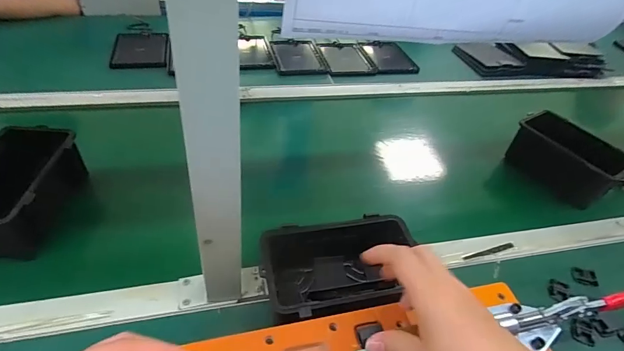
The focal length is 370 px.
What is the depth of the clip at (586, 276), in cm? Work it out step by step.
Endpoints: (570, 274), (597, 280)
Real span ≈ 3.9 cm
Span in pixels = √((597 - 570)² + (280 - 274)²) = 28 px
Depth = focal length × real span / span in pixels = 370 × 3.9 / 28 = 51.5 cm
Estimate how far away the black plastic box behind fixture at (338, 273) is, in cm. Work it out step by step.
Endpoints: (264, 272), (416, 243)
Real span ≈ 18.2 cm
Span in pixels = √((416 - 264)² + (272 - 243)²) = 155 px
Depth = focal length × real span / span in pixels = 370 × 18.2 / 155 = 43.4 cm
